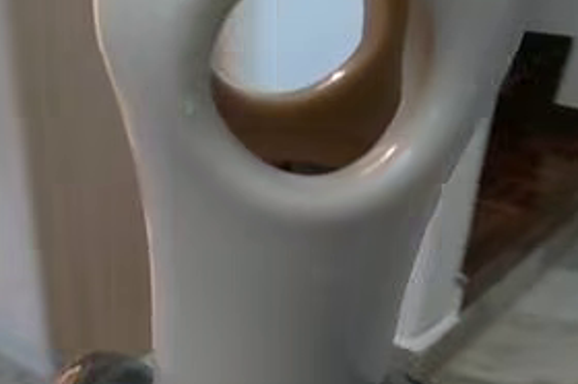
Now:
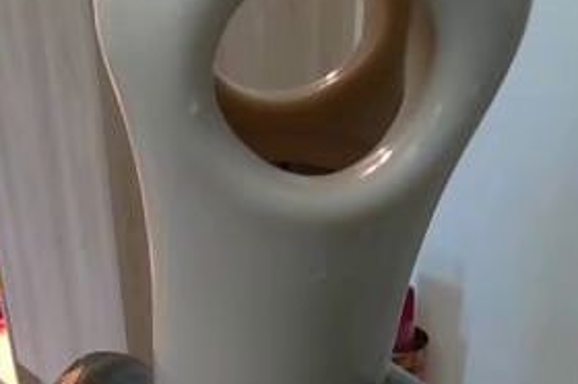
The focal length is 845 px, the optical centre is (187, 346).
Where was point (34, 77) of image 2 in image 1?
out of view
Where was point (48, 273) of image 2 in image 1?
out of view
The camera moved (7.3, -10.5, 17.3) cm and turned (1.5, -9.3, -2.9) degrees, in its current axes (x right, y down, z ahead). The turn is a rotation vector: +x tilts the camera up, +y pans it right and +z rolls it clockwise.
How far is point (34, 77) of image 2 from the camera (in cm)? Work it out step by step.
Same point in image 1: out of view, so can't triangulate
Depth by eye ≈ 106.0 cm
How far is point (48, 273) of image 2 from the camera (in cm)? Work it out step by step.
Same point in image 1: out of view, so can't triangulate
Depth by eye ≈ 123.5 cm
